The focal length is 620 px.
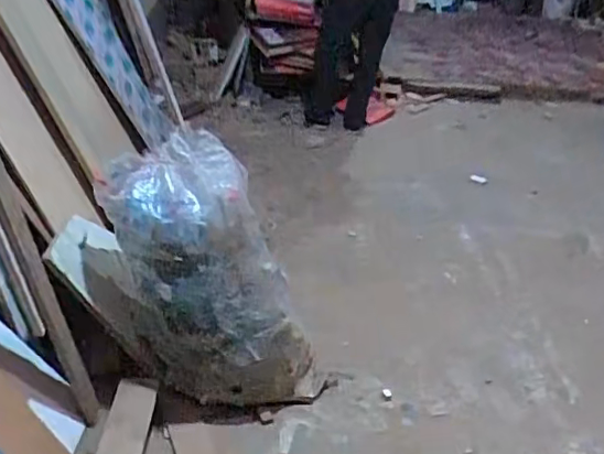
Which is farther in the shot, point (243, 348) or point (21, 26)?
point (21, 26)

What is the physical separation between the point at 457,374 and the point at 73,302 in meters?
1.03

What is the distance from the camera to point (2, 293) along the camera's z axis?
4.927ft

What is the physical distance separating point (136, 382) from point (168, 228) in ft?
1.36

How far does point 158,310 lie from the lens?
1.51m

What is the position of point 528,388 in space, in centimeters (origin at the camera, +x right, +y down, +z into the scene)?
(63.8, 45.5, 176.1)

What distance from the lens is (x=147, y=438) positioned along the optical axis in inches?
57.76

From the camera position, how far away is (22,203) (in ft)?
4.90

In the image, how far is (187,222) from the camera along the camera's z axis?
1.44 m

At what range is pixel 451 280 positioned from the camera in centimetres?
205.1

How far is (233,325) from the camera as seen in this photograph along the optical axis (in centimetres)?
152.4

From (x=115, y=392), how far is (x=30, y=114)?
2.692 ft

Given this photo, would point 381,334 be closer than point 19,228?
No

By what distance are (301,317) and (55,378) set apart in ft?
2.06

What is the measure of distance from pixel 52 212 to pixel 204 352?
54.0 cm

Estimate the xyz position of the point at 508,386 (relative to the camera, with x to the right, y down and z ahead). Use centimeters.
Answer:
(57.4, 44.2, 173.5)

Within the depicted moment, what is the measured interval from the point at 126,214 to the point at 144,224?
0.06 m

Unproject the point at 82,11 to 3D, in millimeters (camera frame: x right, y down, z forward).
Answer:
(-849, -831, 2412)

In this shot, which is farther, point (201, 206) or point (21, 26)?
point (21, 26)

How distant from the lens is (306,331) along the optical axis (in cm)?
163.2

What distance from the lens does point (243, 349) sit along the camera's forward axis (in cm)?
152.0
